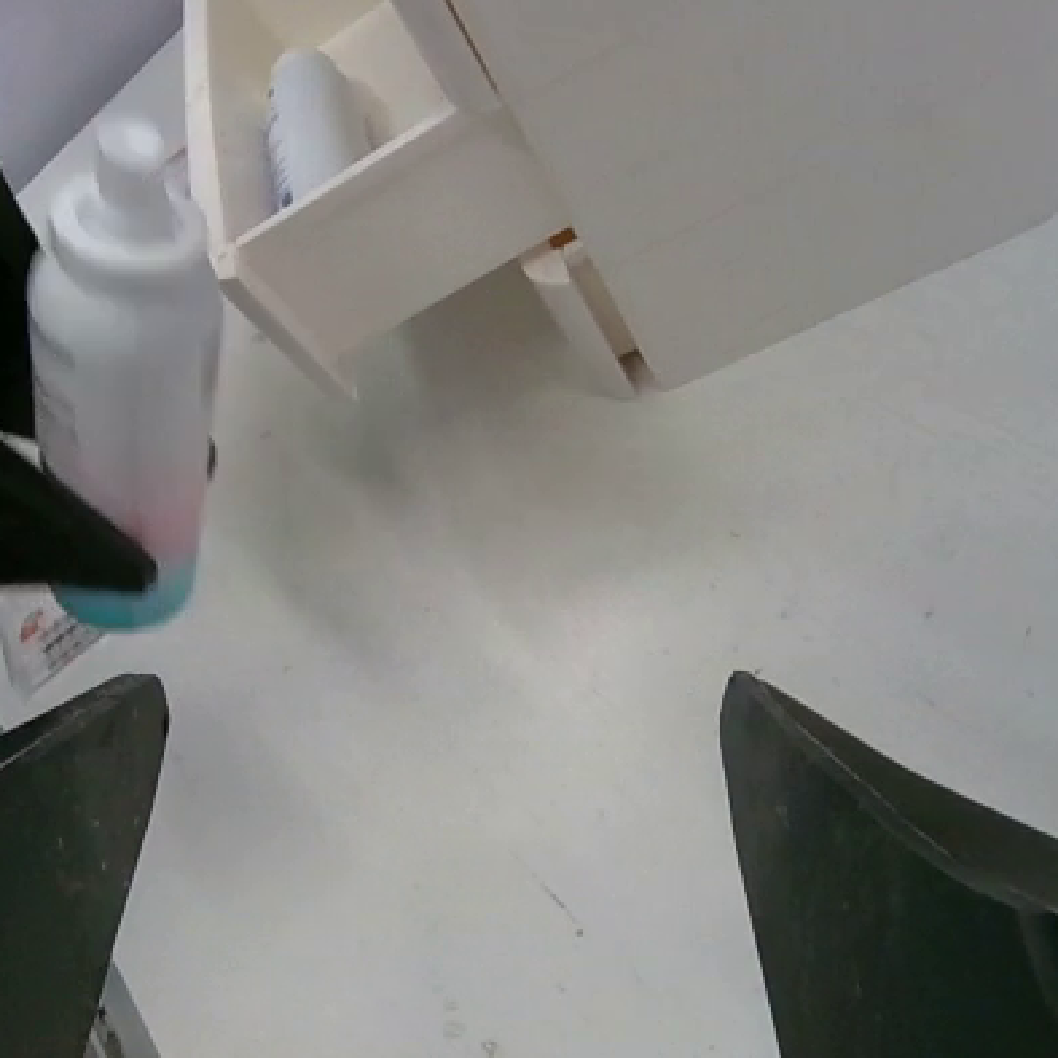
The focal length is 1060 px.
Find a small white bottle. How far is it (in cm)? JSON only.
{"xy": [315, 122], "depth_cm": 43.1}
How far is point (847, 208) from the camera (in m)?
0.366
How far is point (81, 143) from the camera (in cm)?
82.4
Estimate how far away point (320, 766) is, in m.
0.436
